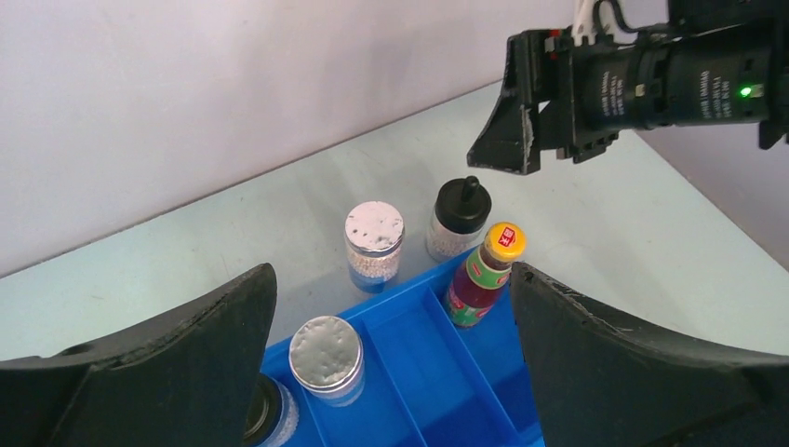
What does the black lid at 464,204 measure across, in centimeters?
6.4cm, roughly.
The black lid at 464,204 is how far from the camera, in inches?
Approximately 17.6in.
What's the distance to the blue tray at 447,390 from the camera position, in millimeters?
Roughly 448mm.
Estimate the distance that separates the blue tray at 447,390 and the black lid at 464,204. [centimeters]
It comes to 21.0cm.
